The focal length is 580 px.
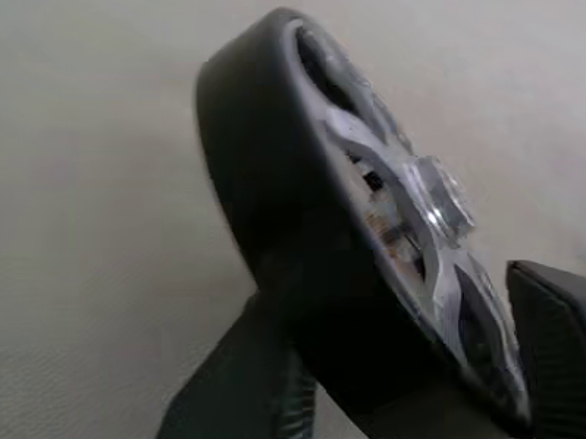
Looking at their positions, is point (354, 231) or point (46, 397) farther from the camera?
point (46, 397)

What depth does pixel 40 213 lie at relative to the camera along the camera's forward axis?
0.104m

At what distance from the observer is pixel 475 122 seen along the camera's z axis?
0.178 metres

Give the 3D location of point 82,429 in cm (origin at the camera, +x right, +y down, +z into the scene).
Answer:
(-3.2, 3.2, 9.2)

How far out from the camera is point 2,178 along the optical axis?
105 mm

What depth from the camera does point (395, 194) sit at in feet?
0.309

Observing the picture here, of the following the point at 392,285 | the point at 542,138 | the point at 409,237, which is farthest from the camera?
the point at 542,138

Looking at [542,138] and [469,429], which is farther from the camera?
[542,138]

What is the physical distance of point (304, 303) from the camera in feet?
0.232

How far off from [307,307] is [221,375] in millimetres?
13

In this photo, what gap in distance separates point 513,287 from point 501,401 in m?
0.029

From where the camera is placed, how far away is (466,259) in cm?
10.6

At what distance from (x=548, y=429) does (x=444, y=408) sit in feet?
0.067

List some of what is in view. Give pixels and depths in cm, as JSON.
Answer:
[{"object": "rotor", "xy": [364, 242], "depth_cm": 6.7}]

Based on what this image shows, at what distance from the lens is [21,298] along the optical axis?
9.8 cm

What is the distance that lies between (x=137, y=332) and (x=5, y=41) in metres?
0.063

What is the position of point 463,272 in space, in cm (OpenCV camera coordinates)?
(3.0, 0.9, 10.0)

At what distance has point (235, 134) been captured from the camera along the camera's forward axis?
0.246 ft
